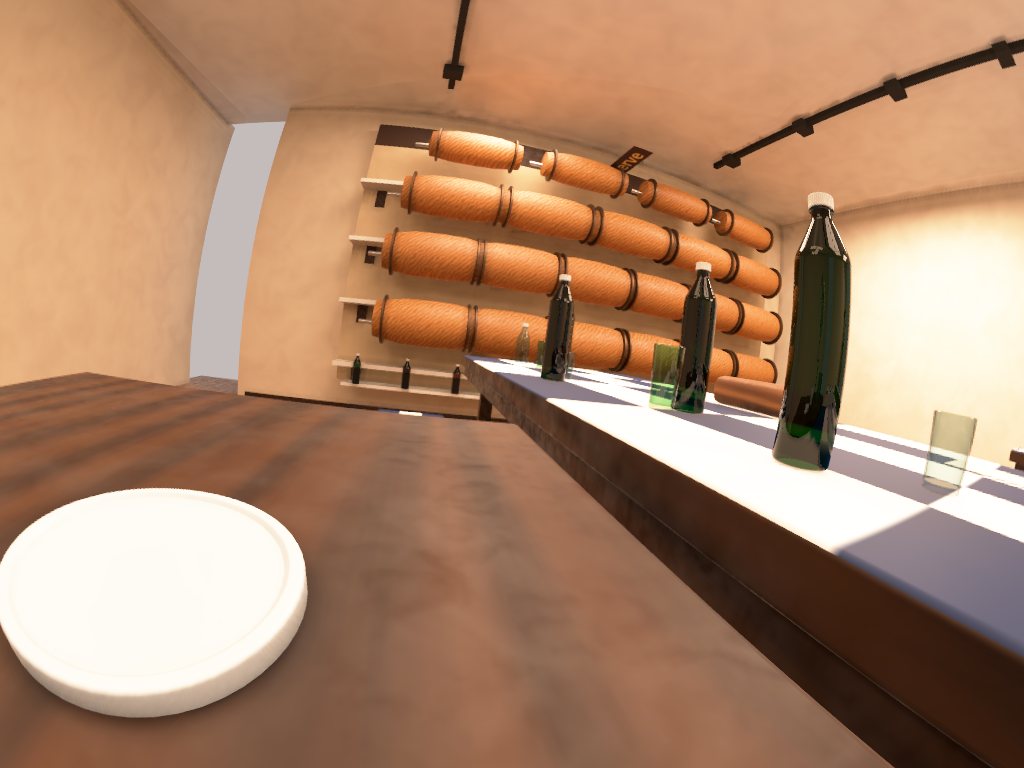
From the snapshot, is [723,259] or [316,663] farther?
[723,259]

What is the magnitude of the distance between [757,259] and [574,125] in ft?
10.290

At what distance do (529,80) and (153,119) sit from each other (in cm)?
372.5

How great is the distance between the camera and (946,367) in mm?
2290

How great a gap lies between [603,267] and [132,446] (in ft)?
12.461

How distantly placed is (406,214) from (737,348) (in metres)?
4.397

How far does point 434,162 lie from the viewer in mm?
3603

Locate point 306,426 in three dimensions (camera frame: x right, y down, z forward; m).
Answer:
(-0.169, 0.035, 0.292)

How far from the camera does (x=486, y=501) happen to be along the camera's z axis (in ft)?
0.671

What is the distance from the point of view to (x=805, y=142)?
2648 millimetres

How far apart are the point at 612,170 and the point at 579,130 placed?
0.722m

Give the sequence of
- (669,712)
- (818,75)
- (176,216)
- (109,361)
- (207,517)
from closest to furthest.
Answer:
(669,712)
(207,517)
(818,75)
(109,361)
(176,216)

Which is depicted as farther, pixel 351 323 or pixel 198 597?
pixel 351 323

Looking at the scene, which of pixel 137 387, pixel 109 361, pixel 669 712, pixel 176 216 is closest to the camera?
pixel 669 712

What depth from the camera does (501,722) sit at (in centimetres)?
6.7

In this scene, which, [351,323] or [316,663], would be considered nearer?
[316,663]

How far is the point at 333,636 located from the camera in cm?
8.5

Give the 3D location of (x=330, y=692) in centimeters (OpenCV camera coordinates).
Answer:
(-4.3, 7.2, 6.5)

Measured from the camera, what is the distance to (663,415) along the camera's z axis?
664 mm

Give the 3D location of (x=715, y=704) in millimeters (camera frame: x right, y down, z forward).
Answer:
(54, 84, 69)

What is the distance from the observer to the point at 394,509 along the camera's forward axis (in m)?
0.177

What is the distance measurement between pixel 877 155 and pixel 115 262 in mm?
7418

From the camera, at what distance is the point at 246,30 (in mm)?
1811
